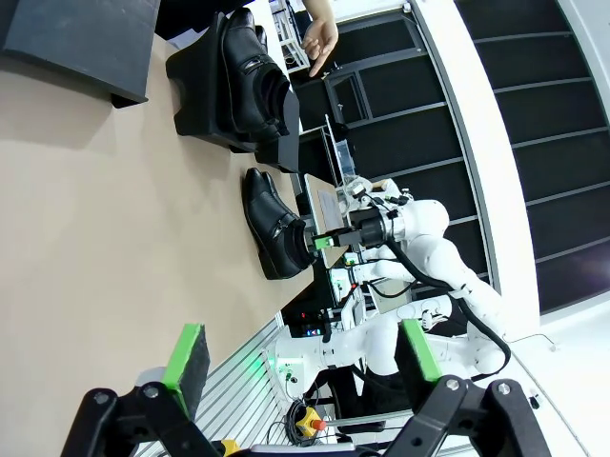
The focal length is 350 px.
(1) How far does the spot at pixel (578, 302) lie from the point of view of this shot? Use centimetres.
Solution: Roughly 397.3 cm.
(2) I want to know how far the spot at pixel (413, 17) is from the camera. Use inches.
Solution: Roughly 185.4 in.
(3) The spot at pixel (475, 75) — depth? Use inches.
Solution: Roughly 167.1 in.
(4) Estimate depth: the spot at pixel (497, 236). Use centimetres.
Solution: Roughly 427.4 cm.
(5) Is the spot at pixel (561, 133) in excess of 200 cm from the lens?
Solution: Yes.
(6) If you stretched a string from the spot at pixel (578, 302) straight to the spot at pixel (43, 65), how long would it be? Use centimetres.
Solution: Roughly 588.0 cm.
